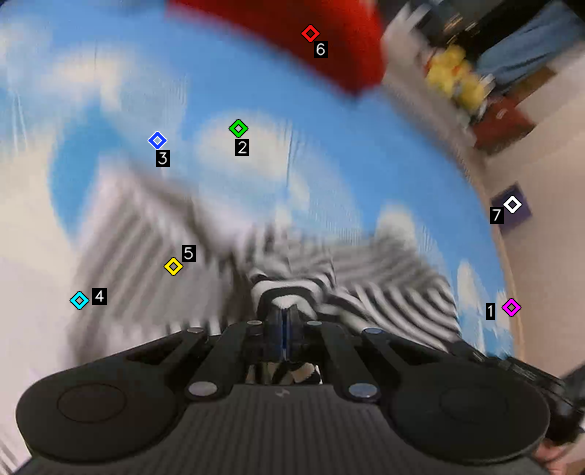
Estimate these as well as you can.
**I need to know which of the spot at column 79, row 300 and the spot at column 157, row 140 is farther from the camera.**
The spot at column 157, row 140.

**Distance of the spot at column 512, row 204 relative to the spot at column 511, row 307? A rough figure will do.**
Approx. 63 cm.

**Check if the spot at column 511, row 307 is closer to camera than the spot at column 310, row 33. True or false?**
False.

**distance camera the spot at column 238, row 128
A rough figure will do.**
Approx. 35 cm.

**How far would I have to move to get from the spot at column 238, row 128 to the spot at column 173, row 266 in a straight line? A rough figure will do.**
Approx. 22 cm.

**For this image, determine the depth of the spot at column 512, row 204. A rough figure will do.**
Approx. 99 cm.

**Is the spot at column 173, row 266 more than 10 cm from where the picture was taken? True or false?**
True.

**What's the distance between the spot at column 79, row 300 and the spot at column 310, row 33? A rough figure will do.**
Approx. 63 cm.

